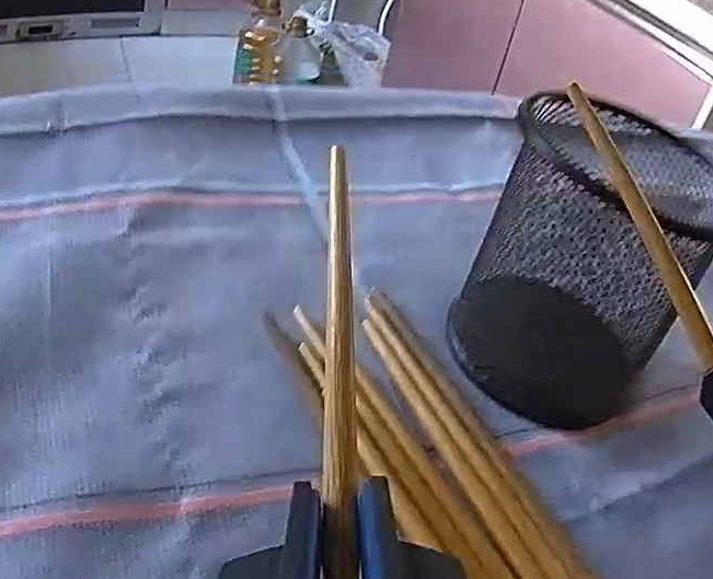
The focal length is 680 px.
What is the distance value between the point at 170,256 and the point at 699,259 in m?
0.196

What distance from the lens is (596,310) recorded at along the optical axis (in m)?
0.221

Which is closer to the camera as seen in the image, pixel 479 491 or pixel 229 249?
pixel 479 491

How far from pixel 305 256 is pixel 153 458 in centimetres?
11.8

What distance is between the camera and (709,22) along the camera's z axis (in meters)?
0.720

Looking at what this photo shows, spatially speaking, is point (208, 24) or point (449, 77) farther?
point (208, 24)

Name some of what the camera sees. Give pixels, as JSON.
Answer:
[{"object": "black mesh basket", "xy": [593, 267]}]

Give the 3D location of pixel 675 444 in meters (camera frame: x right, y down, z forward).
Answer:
(0.129, 0.061, 0.245)

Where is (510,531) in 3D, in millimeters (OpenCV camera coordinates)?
(49, 75, 198)

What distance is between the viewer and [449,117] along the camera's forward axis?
401 mm

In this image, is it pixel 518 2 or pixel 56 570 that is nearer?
pixel 56 570

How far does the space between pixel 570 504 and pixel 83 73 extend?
7.113 feet

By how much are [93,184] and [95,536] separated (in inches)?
6.70

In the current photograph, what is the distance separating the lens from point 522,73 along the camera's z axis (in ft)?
3.618

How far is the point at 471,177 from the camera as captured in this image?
1.193 feet

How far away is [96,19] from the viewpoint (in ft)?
7.123

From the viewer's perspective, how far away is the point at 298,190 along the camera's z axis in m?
0.317

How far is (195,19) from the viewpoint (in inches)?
91.66
